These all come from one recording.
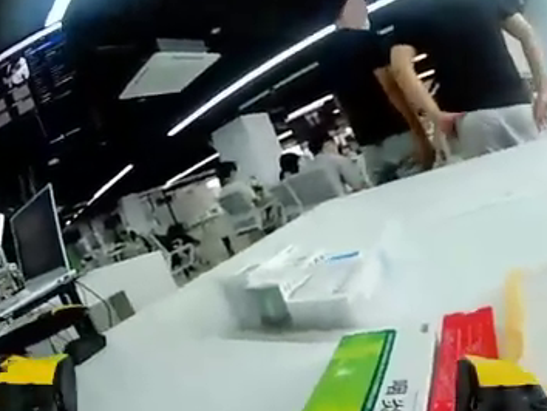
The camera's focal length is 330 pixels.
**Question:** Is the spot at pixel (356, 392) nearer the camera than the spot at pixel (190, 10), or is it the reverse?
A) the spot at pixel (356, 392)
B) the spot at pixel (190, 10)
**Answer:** A

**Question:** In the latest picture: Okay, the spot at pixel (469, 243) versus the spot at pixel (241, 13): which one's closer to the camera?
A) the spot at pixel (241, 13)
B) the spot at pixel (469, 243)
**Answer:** B

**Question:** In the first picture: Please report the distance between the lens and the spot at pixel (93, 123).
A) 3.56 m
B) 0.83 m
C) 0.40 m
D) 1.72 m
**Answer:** B

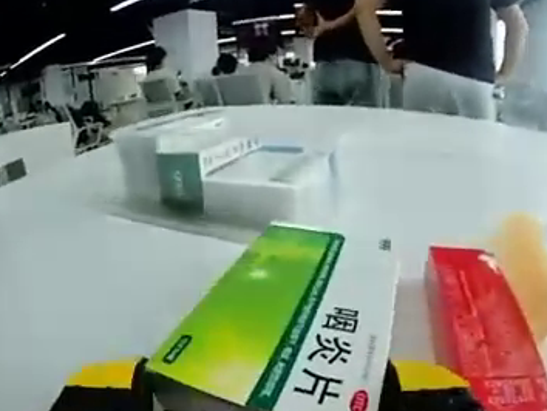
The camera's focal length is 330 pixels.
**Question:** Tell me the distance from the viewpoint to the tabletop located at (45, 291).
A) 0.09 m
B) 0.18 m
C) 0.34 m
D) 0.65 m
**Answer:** B

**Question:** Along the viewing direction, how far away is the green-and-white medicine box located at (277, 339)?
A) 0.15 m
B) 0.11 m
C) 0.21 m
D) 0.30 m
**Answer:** B

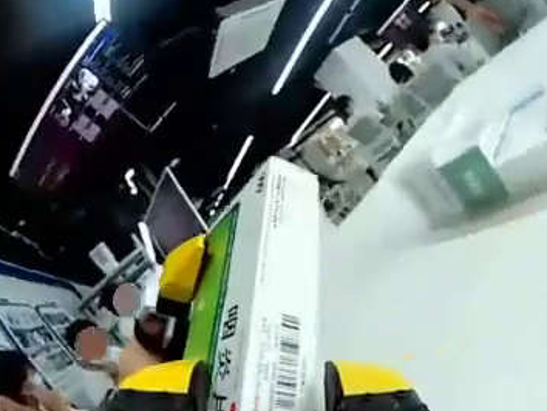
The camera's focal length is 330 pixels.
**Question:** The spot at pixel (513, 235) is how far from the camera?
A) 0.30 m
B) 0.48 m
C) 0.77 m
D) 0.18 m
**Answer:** D

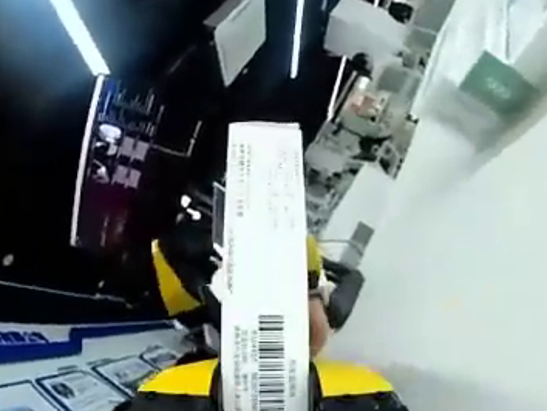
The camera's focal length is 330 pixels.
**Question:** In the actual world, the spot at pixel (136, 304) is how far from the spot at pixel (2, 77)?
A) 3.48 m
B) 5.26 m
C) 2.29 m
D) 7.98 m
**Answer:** A

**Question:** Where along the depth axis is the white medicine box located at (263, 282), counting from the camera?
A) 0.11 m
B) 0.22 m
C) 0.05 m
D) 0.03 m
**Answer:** A

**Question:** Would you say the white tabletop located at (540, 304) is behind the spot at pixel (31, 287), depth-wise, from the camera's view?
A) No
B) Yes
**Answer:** A

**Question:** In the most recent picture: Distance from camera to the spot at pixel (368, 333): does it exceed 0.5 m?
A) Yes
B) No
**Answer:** B

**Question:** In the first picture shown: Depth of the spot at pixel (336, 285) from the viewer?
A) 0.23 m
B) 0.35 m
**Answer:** B

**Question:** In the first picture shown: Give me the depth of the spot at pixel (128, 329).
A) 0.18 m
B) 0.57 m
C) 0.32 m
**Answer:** B

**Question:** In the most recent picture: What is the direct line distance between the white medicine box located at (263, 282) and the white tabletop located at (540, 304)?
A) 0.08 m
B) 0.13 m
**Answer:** B

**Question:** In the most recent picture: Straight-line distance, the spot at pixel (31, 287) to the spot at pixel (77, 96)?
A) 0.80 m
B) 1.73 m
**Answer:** B

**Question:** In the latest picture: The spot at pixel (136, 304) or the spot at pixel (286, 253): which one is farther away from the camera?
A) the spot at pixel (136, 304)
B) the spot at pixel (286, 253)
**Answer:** A

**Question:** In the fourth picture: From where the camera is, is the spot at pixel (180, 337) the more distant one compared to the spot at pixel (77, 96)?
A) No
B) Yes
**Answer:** B

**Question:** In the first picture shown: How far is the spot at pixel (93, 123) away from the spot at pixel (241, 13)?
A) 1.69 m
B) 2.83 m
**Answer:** B

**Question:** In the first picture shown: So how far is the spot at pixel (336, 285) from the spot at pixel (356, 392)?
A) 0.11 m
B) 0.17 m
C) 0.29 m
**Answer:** B

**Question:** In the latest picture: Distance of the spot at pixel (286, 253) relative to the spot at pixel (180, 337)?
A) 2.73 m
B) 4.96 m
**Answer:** B

